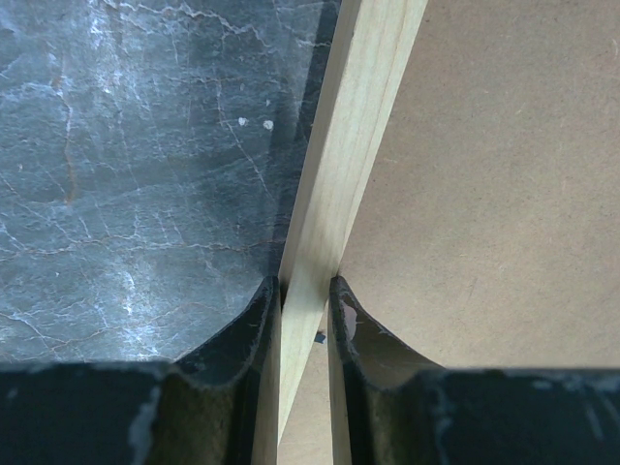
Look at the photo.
farther object (the surface at (423, 40) | the surface at (531, 263)): surface at (531, 263)
the surface at (244, 365) depth from viewpoint (centimeters): 7.4
viewer distance to the surface at (546, 241) (centimeters): 16.1
the surface at (485, 339) z distance from camera (centimeters): 19.2
direct distance the surface at (531, 263)–the surface at (423, 40) (centimeters): 10.5
the surface at (339, 248) camera distance (centimeters): 13.2
